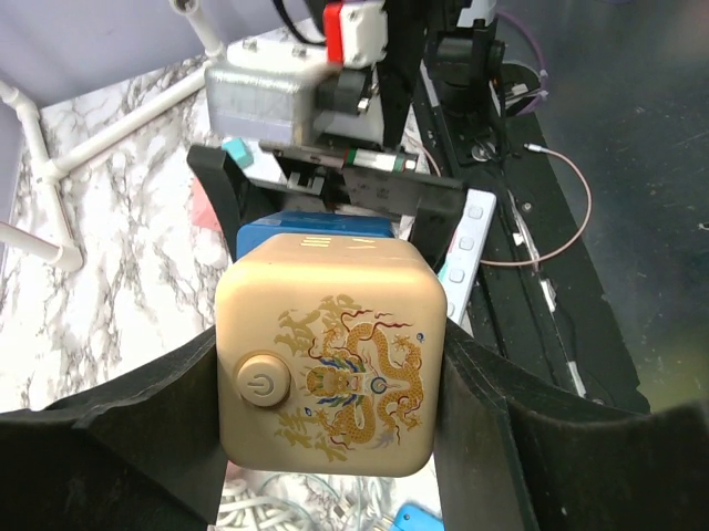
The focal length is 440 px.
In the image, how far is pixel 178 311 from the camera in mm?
607

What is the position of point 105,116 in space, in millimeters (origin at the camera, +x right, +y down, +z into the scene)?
(-455, -279, 777)

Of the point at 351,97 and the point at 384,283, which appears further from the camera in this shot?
the point at 351,97

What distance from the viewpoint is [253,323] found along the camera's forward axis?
103 millimetres

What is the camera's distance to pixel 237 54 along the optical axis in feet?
0.506

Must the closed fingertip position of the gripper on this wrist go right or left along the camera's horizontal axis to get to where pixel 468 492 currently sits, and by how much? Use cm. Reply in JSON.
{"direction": "right", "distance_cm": 2.9}

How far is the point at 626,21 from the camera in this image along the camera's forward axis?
0.599m

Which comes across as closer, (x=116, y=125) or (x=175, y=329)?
(x=175, y=329)

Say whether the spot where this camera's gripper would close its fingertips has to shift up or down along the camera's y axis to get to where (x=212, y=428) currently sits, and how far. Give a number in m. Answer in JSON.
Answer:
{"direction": "down", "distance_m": 0.020}

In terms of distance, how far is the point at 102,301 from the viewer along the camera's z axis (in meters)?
0.643

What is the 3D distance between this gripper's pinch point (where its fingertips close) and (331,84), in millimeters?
87

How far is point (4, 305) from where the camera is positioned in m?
0.683

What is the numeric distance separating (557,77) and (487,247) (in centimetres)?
27.0

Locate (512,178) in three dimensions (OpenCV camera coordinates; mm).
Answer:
(200, -119, 559)

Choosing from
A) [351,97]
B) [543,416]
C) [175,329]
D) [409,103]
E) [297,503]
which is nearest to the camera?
[543,416]

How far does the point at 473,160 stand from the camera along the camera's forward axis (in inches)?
22.68

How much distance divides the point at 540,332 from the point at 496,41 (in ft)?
1.096

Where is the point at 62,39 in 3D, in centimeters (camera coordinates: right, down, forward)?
(-50.7, -39.8, 73.8)

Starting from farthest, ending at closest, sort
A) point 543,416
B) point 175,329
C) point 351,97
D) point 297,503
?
point 175,329 → point 297,503 → point 351,97 → point 543,416

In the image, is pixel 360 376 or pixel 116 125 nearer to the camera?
pixel 360 376

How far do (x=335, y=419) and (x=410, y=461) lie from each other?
0.072 feet

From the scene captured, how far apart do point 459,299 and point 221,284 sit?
1.371 ft

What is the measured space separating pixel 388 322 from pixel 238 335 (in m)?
0.036

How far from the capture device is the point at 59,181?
0.742 metres

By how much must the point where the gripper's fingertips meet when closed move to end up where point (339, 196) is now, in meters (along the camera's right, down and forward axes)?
(-0.005, -0.066, 0.129)

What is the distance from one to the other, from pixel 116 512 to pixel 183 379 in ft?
0.089

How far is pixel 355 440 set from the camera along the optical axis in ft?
0.352
